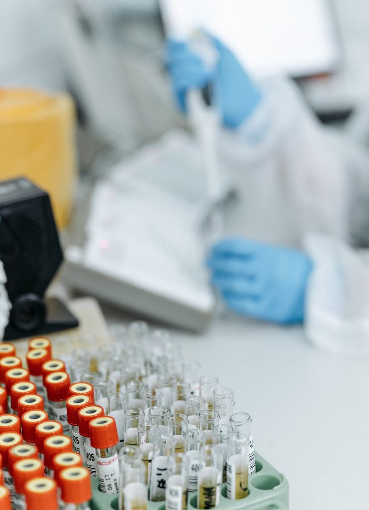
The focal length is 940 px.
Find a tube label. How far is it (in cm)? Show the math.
Position in the image: (89, 457)
Opposite edges: (86, 437), (94, 477)
Span in pixels = √((94 − 86)² + (477 − 437)²) = 41 px
True span ≈ 2.4 cm
Depth = focal length × true span / span in pixels = 940 × 2.4 / 41 = 55.0 cm
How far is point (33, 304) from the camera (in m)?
0.753
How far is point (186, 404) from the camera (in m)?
0.602
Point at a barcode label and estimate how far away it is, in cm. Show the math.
Position in the image: (108, 474)
Opposite edges: (107, 457), (109, 494)
Span in pixels = √((109 − 107)² + (494 − 457)²) = 37 px
True span ≈ 2.1 cm
Depth = focal length × true span / span in pixels = 940 × 2.1 / 37 = 53.4 cm
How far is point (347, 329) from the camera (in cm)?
81.9
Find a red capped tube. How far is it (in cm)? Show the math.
Position in the image: (75, 485)
Opposite edges: (72, 467), (78, 504)
Span in pixels = √((78 − 72)² + (504 − 467)²) = 37 px
True span ≈ 2.0 cm
Depth = focal length × true span / span in pixels = 940 × 2.0 / 37 = 50.8 cm
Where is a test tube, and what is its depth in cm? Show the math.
Position in the image: (106, 453)
Opposite edges: (102, 416), (110, 494)
Span in pixels = √((110 − 102)² + (494 − 416)²) = 78 px
True span ≈ 4.5 cm
Depth = focal length × true span / span in pixels = 940 × 4.5 / 78 = 54.2 cm
